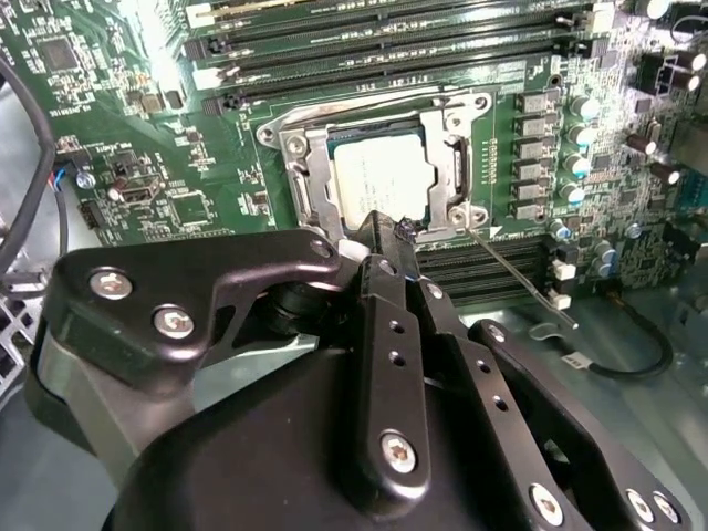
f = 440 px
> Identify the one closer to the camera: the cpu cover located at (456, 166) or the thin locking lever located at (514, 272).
The cpu cover.
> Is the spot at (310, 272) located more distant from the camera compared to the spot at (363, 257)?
Nope.
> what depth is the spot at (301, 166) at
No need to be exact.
Approx. 0.20 metres.
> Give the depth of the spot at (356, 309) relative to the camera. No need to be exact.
Approx. 0.10 metres.
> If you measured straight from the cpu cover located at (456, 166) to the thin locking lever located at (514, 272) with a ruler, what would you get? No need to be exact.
Approx. 0.07 metres.
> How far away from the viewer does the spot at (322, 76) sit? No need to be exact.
Approx. 0.18 metres.
